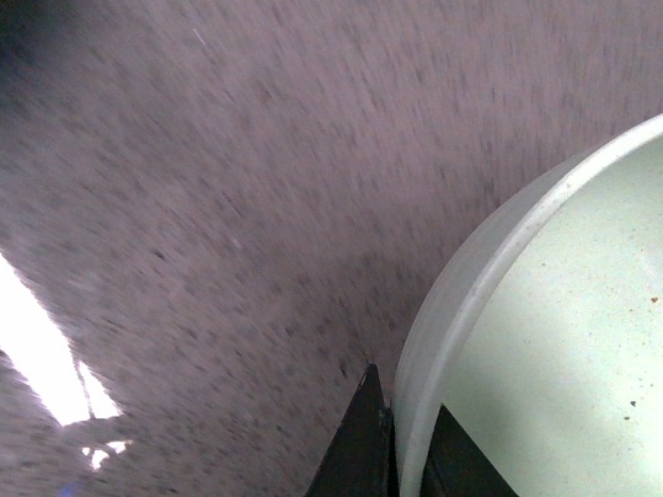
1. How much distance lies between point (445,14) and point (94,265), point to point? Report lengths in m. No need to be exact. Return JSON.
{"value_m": 0.20}
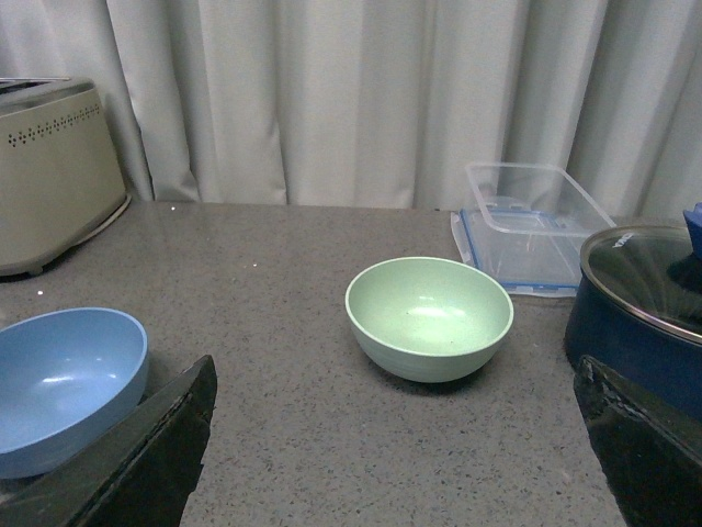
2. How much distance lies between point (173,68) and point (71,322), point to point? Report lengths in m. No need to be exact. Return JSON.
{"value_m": 0.41}
